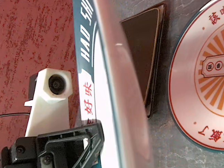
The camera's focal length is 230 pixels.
farther item, the spot at <63, 29> vs the spot at <179, 1>	spot at <63, 29>
farther from viewpoint the spot at <11, 90> vs the spot at <97, 65>	spot at <11, 90>
camera-to-spot at <131, 117> distance (mm)	72
straight-line distance the spot at <179, 1> to the spot at <63, 29> (mm)	430
the spot at <8, 51> depth (from camera) (mm)	676
the spot at <60, 93> observed depth (mm)	273
range the spot at <8, 51> to the spot at <131, 117> (mm)	673
